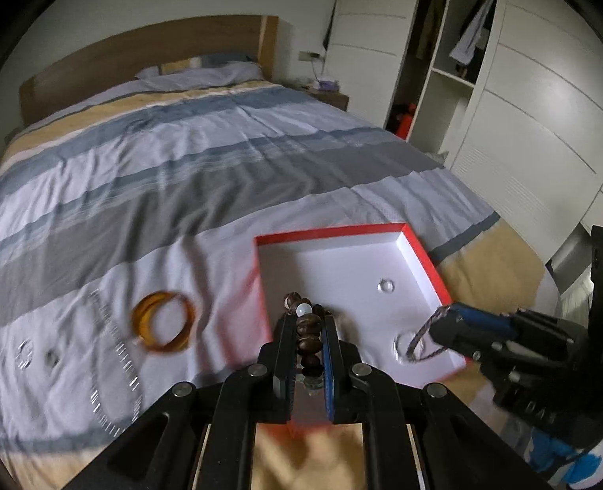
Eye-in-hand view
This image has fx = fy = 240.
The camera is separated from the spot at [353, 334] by 24.4cm.
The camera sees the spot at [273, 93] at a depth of 94.3cm.
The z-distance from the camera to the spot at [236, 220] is 33.4cm.
